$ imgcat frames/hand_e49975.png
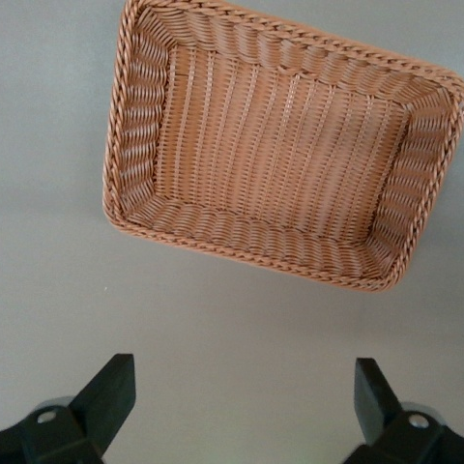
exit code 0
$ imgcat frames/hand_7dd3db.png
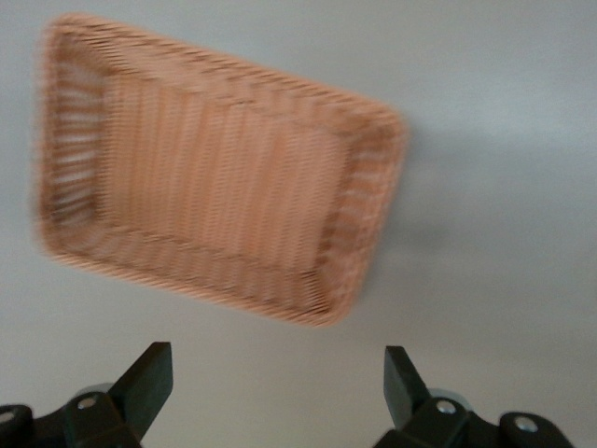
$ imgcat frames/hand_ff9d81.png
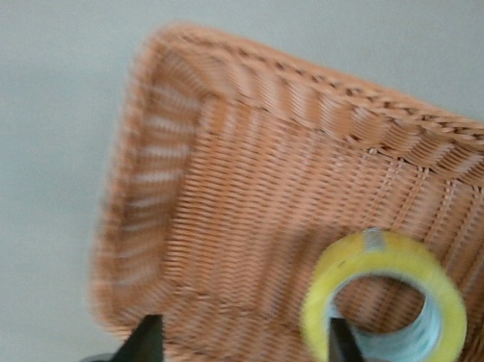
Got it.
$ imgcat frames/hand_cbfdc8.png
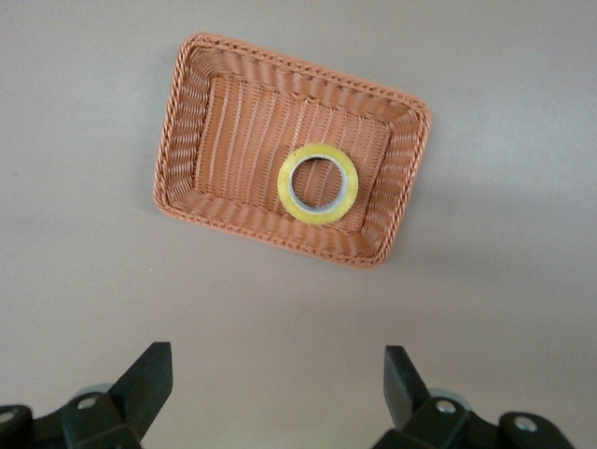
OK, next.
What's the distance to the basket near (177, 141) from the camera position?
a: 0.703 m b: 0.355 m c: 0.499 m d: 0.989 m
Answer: c: 0.499 m
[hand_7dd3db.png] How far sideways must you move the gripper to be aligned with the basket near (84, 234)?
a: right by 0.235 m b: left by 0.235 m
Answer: b: left by 0.235 m
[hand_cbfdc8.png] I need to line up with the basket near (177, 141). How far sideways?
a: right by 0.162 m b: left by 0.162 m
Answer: b: left by 0.162 m
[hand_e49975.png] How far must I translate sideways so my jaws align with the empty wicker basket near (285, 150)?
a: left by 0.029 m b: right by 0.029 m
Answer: b: right by 0.029 m
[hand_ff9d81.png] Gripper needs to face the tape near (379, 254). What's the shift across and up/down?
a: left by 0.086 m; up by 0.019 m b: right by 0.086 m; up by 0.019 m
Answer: b: right by 0.086 m; up by 0.019 m
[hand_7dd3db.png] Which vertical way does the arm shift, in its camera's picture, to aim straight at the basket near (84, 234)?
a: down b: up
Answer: b: up
